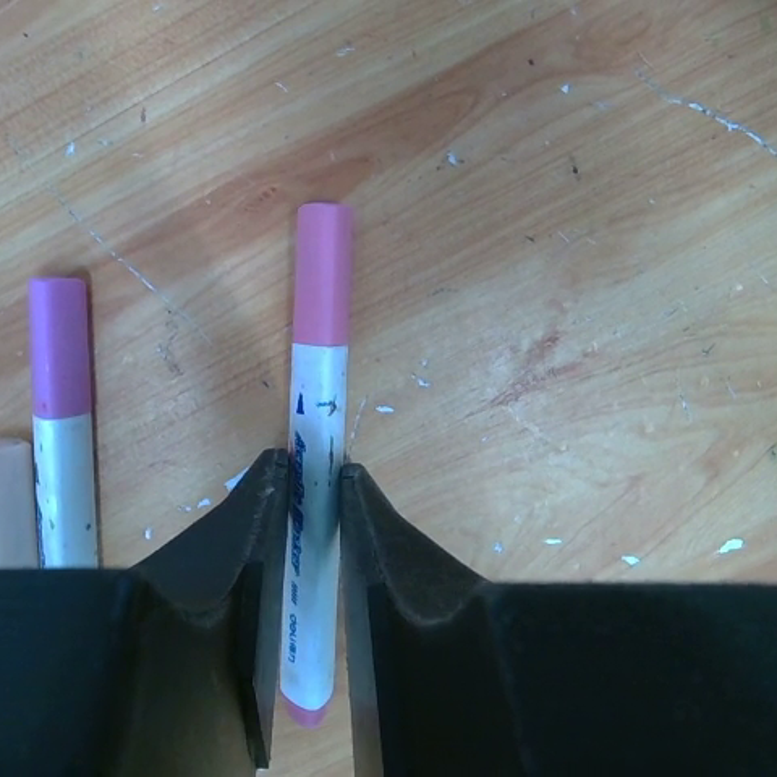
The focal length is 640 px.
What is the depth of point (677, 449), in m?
0.155
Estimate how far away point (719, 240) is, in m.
0.147
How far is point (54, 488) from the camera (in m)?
0.140
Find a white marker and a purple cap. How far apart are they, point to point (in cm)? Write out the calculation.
White marker: pixel (319, 407), depth ≈ 13.8 cm
Purple cap: pixel (60, 343), depth ≈ 13.6 cm
Offset in the image plane ≈ 5.7 cm
Depth offset = 13.8 - 13.6 = 0.2 cm
Straight-line distance = √(offset in the image plane² + depth offset²) = √(5.7² + 0.2²) = 5.7 cm
